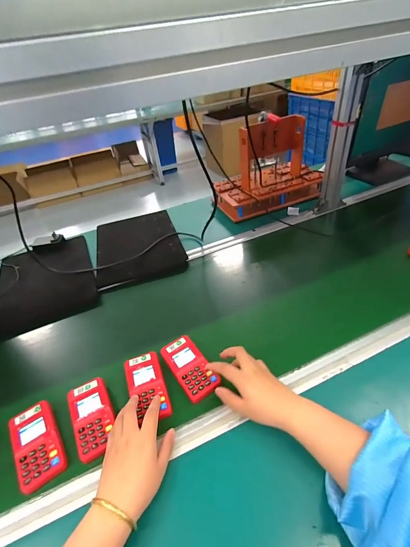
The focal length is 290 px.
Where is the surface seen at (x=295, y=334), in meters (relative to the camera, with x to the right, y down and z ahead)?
(0.227, 0.152, 0.715)

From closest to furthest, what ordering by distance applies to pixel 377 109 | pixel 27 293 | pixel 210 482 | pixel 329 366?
pixel 210 482
pixel 329 366
pixel 27 293
pixel 377 109

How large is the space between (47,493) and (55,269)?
512mm

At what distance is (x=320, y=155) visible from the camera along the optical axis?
1019 mm

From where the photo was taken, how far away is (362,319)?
2.271 ft

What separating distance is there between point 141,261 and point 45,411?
41.2 cm

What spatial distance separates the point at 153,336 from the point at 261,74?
0.63m

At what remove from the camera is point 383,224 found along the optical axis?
1006 mm

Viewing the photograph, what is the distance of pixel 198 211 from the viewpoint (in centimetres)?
104.0

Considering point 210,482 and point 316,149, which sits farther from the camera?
point 316,149

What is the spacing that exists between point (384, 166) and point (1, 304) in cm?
132.5

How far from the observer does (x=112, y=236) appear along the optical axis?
91.6 centimetres

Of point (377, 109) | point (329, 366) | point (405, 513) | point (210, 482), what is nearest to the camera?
point (405, 513)

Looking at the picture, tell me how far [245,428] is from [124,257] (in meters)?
0.55

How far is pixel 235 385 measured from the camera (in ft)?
1.47

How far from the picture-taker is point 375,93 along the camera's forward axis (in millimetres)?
873

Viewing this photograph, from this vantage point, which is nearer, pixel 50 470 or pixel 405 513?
pixel 405 513

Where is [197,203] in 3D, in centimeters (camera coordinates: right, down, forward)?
(-2.9, -25.3, 104.0)

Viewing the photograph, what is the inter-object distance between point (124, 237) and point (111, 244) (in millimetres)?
47

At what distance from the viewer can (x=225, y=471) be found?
16.03 inches

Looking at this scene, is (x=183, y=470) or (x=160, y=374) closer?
(x=183, y=470)

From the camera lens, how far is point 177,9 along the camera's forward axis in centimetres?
17.0

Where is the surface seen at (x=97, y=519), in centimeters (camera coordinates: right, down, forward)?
(-12.4, 28.4, 33.0)
